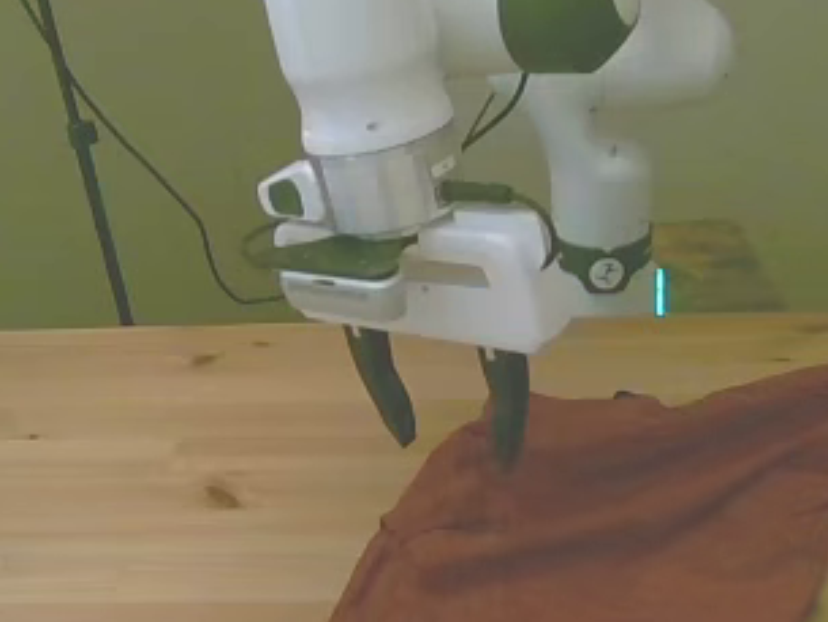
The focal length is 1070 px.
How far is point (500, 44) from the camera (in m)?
0.593
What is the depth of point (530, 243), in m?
0.582
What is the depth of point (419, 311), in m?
0.644
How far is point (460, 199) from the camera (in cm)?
59.3
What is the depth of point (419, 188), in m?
0.587
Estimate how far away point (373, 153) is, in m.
0.571
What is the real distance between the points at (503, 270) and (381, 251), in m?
0.077
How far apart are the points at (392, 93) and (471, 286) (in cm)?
11.4
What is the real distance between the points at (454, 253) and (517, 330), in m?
0.055
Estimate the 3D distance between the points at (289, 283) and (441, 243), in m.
0.142
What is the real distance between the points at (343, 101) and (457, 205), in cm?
8.6
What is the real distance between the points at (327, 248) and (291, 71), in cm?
13.0
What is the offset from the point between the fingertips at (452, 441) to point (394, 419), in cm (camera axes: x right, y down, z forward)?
-3.9, -1.4, 1.1
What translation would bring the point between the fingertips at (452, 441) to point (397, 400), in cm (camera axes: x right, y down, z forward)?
-3.7, -2.7, 0.9
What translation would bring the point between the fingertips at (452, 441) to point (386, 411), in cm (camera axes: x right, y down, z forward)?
-4.4, -2.0, 0.6
